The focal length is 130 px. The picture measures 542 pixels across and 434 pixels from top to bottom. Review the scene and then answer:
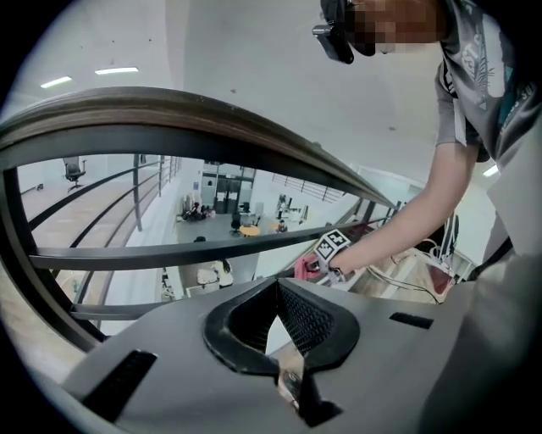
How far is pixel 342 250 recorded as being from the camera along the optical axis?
361mm

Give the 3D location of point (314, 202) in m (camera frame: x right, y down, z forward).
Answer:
(2.040, -0.741, 6.641)

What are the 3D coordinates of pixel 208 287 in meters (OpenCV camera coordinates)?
(-1.811, 1.929, 2.956)

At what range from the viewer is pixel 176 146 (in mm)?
135

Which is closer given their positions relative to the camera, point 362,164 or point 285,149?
point 285,149

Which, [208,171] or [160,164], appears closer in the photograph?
[160,164]

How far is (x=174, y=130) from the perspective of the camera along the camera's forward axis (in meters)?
0.12

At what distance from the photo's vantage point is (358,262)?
1.036 feet

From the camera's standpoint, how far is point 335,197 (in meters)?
5.82

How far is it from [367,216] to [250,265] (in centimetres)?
493.7

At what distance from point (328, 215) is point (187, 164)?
7369 millimetres

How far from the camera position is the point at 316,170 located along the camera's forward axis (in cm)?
30.1

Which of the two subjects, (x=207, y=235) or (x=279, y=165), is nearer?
(x=279, y=165)

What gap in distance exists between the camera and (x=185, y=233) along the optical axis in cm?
557.4

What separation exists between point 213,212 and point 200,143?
8.74 m

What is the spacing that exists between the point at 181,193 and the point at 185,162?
5.808ft

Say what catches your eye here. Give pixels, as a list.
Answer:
- handrail (170,111)

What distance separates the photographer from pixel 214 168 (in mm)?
7171
